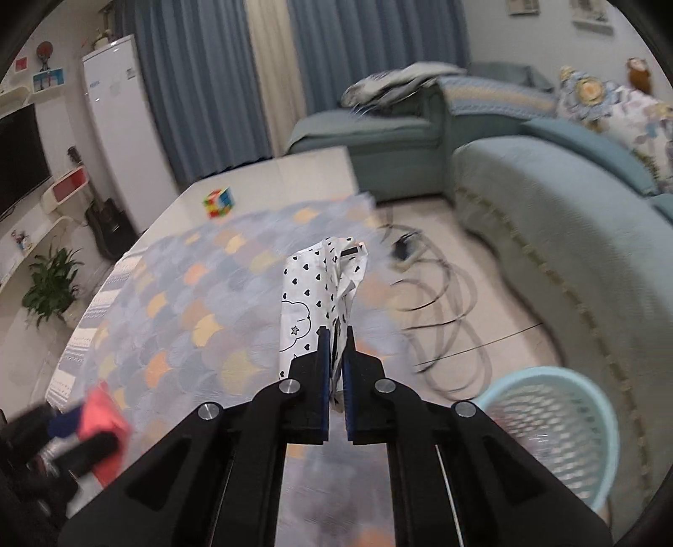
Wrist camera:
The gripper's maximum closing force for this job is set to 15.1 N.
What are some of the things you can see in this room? Sofa, curtains, guitar, plant, puzzle cube, basket, cables, patterned cloth
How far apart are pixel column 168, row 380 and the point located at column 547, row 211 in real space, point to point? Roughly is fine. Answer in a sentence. The distance is about 86 cm.
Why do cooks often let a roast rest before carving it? Resting lets the juices settle back through the meat, so fewer run out when it is cut.
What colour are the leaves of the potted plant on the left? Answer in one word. Green
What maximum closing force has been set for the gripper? The maximum closing force is set to 15.1 N.
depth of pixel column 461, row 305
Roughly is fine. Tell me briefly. 76 cm, roughly.
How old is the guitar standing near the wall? I can't tell the guitar's age from a photo.
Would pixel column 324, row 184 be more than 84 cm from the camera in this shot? no
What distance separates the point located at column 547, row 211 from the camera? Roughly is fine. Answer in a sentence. It's about 50 cm away.
